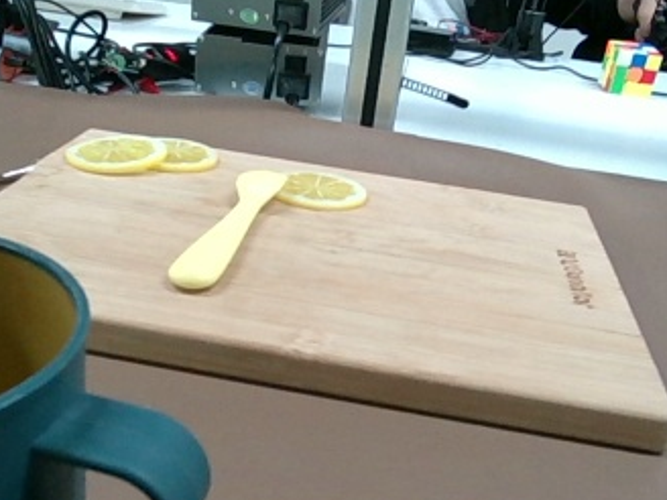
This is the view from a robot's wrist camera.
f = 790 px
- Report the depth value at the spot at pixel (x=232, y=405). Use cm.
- 29.1 centimeters
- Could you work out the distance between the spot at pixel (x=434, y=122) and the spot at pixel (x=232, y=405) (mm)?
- 539 millimeters
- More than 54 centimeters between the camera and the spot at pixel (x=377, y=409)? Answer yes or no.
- no
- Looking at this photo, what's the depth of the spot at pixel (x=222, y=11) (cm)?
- 74.0 centimeters
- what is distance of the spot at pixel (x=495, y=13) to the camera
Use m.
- 1.738 meters
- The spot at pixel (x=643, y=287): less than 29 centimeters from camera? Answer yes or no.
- no
